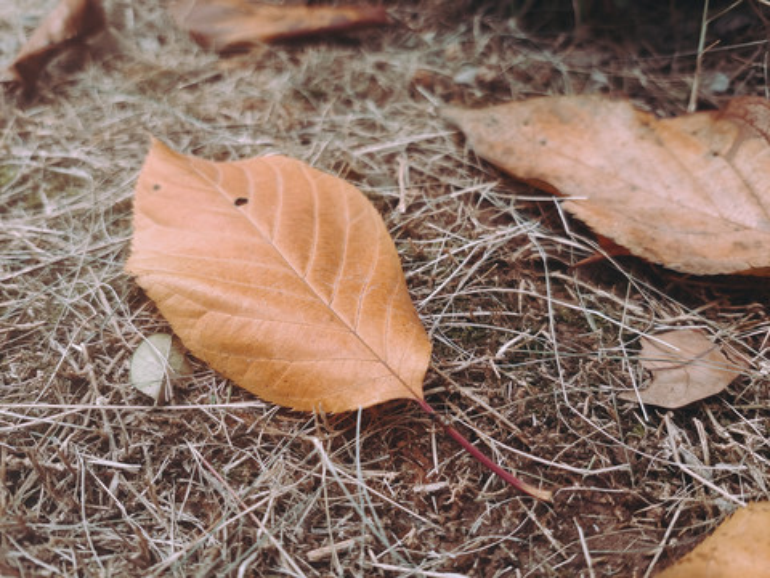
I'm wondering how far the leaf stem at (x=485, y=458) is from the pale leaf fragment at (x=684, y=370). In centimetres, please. roughly 4 centimetres
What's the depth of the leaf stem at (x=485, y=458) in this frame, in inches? Somewhere near 6 inches.
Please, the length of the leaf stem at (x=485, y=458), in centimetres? 3 centimetres or so.
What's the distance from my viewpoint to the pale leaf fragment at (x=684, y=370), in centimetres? The depth is 17 centimetres.
